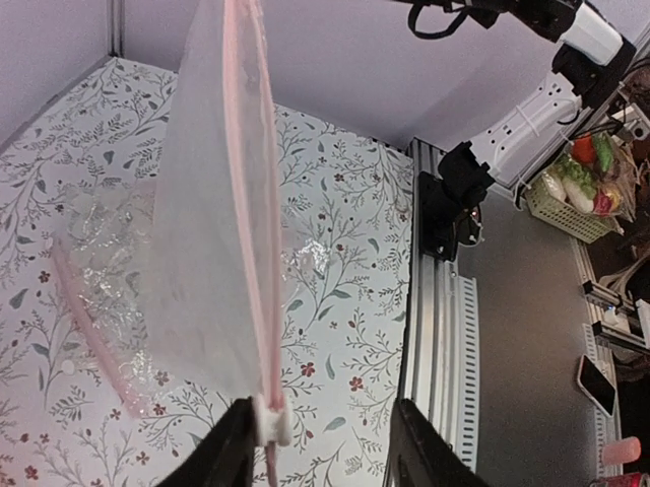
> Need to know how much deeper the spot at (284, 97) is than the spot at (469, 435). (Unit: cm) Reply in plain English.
31.2 cm.
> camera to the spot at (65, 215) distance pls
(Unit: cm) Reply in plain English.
Estimated at 38.2 cm.
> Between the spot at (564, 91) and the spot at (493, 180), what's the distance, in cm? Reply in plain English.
Close to 18.4 cm.
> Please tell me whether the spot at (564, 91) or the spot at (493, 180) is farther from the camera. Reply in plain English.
the spot at (493, 180)
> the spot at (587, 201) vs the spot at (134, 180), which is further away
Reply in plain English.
Farther: the spot at (587, 201)
